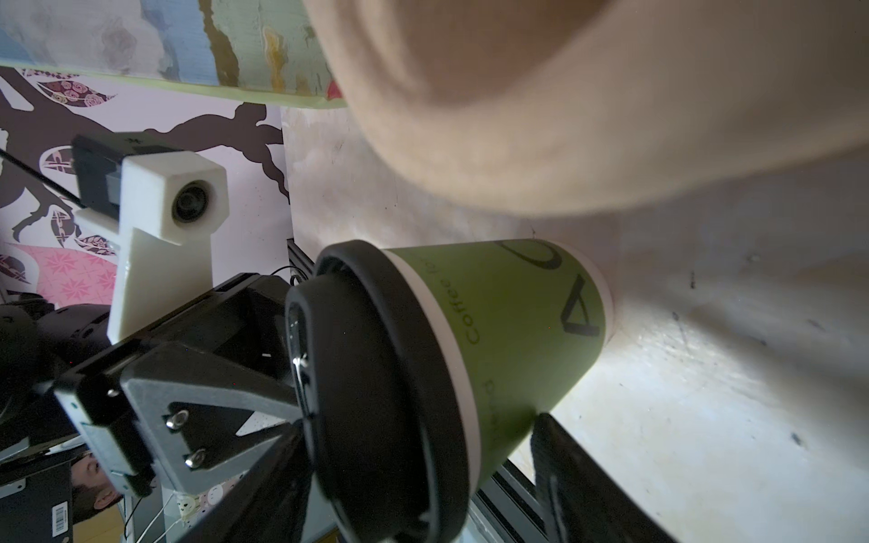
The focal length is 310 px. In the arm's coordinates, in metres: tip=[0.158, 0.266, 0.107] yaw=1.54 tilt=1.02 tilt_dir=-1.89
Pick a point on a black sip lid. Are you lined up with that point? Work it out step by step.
Black sip lid: pixel (384, 436)
Spot straight below the gripper: (587, 343)
Error right in the picture ≈ 0.016 m, ignoring height (the point only appears left of the landing spot because of the viewpoint)
Error up in the picture ≈ 0.020 m, ignoring height (the point only appears below the landing spot because of the viewpoint)
Picture right, in the arm's axes = (cos(yaw), sin(yaw)) = (cos(1.54), sin(1.54)) = (0.031, 1.000)
Picture up, in the arm's axes = (-sin(yaw), cos(yaw)) = (-1.000, 0.031)
Move = error right × picture right + error up × picture up = 0.016 × (0.031, 1.000) + 0.020 × (-1.000, 0.031) = (-0.020, 0.017) m
Target = tip + move = (0.158, 0.266) + (-0.020, 0.017) = (0.138, 0.283) m
Distance to move = √((-0.020)² + 0.017²) = 0.026 m
Lined up (within 0.02 m)? 0.026 ≥ 0.02, so no
